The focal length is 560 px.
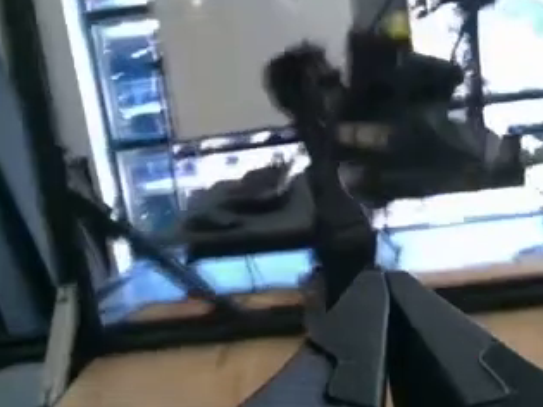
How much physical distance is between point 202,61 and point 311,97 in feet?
8.726

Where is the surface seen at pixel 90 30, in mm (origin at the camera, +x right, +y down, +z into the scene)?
(-1065, -1032, 3451)

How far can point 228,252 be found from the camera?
1.103 meters

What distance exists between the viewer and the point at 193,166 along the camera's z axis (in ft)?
11.367

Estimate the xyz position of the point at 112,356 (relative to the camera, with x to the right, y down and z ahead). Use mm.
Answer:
(-217, 212, 805)

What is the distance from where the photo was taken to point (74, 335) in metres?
0.777

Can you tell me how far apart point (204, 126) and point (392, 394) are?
3336mm

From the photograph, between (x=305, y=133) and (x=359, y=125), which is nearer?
(x=359, y=125)

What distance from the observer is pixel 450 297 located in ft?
2.570

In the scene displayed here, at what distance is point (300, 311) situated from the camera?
0.810 meters

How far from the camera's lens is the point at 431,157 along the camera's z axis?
17.95 inches

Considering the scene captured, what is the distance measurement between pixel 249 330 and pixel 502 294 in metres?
0.361

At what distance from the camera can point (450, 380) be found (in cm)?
6.3

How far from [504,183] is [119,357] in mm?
565

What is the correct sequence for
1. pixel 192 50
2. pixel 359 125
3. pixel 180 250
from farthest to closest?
pixel 192 50 → pixel 180 250 → pixel 359 125

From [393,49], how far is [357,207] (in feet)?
0.860

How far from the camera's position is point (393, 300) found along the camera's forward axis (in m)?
0.088

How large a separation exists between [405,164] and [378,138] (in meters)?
0.036

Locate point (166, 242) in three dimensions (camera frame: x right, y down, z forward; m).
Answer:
(-0.201, 0.076, 1.125)

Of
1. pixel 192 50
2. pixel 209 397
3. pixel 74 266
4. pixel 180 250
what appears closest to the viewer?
pixel 209 397

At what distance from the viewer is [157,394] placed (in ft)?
2.254

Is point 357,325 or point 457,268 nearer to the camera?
point 357,325

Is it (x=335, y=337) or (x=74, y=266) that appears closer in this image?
(x=335, y=337)
